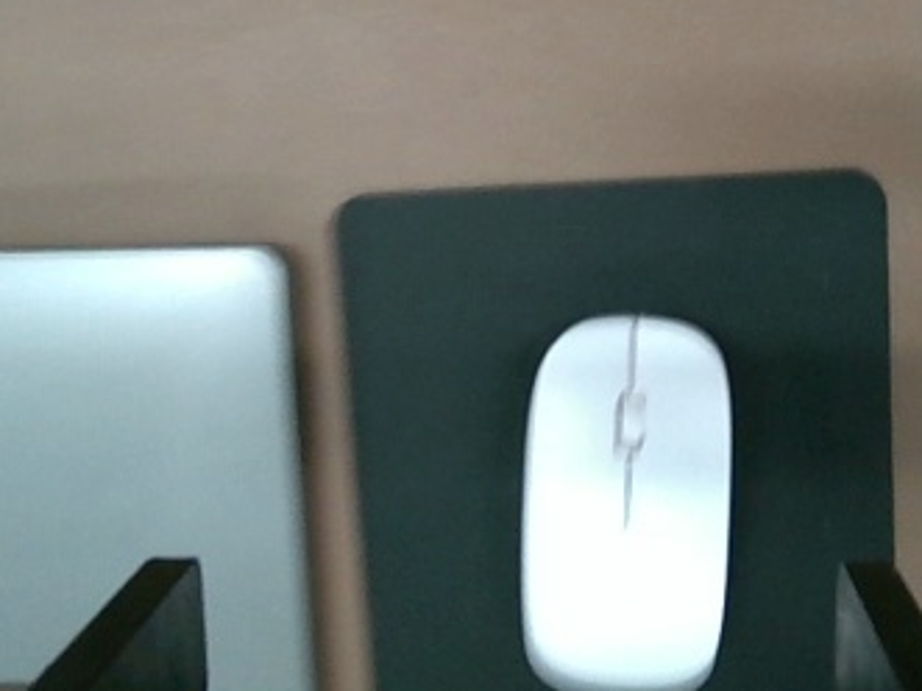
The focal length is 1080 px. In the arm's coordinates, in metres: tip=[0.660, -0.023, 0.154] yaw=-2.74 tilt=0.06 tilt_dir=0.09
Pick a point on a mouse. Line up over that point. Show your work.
Mouse: pixel (630, 427)
Spot straight below the gripper: (583, 390)
Offset right in the image ~ 0.013 m
Offset up in the image ~ -0.010 m
Image right, in the arm's axes = (cos(yaw), sin(yaw)) = (cos(-2.74), sin(-2.74)) = (-0.920, -0.391)
Image up, in the arm's axes = (-sin(yaw), cos(yaw)) = (0.391, -0.920)
Move = offset right * image right + offset up * image up = 0.013 * (-0.920, -0.391) + (-0.010) * (0.391, -0.920) = (-0.016, 0.004) m
Target = tip + move = (0.660, -0.023) + (-0.016, 0.004) = (0.644, -0.019) m
Length of the move = sqrt((-0.016)**2 + 0.004**2) = 0.016 m
Lined up already (within 0.02 m)? 0.016 < 0.02, so yes
